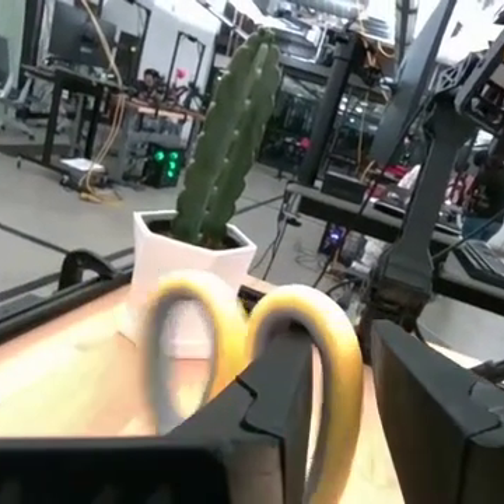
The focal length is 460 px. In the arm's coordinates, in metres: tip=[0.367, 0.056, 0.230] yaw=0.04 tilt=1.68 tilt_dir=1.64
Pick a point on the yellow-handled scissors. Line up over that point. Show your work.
Yellow-handled scissors: pixel (297, 296)
Where the gripper would land: below the picture
Error right in the picture ≈ -0.013 m
Error up in the picture ≈ 0.001 m
Picture right, in the arm's axes = (cos(yaw), sin(yaw)) = (cos(0.04), sin(0.04)) = (0.999, 0.040)
Picture up, in the arm's axes = (-sin(yaw), cos(yaw)) = (-0.040, 0.999)
Move = error right · picture right + error up · picture up = -0.013 · (0.999, 0.040) + 0.001 · (-0.040, 0.999) = (-0.013, 0.000) m
New position = tip + move = (0.367, 0.056) + (-0.013, 0.000) = (0.354, 0.056) m
Distance to move = √((-0.013)² + 0.000²) = 0.013 m
Already lined up (within 0.02 m)? 0.013 < 0.02, so yes
